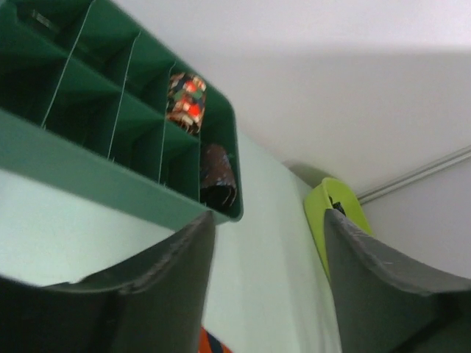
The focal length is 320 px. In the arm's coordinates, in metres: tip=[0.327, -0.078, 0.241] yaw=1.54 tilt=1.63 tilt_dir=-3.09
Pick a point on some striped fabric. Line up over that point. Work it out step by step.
Striped fabric: pixel (208, 338)
Going straight down, the gripper lands at: (32, 328)
Gap right in the image ≈ 0.188 m
Gap up in the image ≈ 0.042 m (measured parallel to the ground, though from here the point appears below the landing spot)
Image right, in the arm's axes = (cos(yaw), sin(yaw)) = (cos(1.54), sin(1.54)) = (0.031, 1.000)
Image up, in the arm's axes = (-sin(yaw), cos(yaw)) = (-1.000, 0.031)
Move = gap right × image right + gap up × image up = 0.188 × (0.031, 1.000) + 0.042 × (-1.000, 0.031) = (-0.036, 0.189) m
New position = tip + move = (0.327, -0.078) + (-0.036, 0.189) = (0.291, 0.111) m
Length of the move = √((-0.036)² + 0.189²) = 0.192 m
Lined up already (within 0.02 m)? 0.192 ≥ 0.02, so no
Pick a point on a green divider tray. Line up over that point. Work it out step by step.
Green divider tray: pixel (67, 70)
Going straight down, the gripper lands at: (32, 328)
Gap right in the image ≈ -0.102 m (measured parallel to the ground, though from here the point appears right of the landing spot)
Gap up in the image ≈ 0.213 m
Image right, in the arm's axes = (cos(yaw), sin(yaw)) = (cos(1.54), sin(1.54)) = (0.031, 1.000)
Image up, in the arm's axes = (-sin(yaw), cos(yaw)) = (-1.000, 0.031)
Move = gap right × image right + gap up × image up = -0.102 × (0.031, 1.000) + 0.213 × (-1.000, 0.031) = (-0.216, -0.095) m
New position = tip + move = (0.327, -0.078) + (-0.216, -0.095) = (0.111, -0.173) m
Length of the move = √((-0.216)² + (-0.095)²) = 0.236 m
Lined up already (within 0.02 m)? 0.236 ≥ 0.02, so no
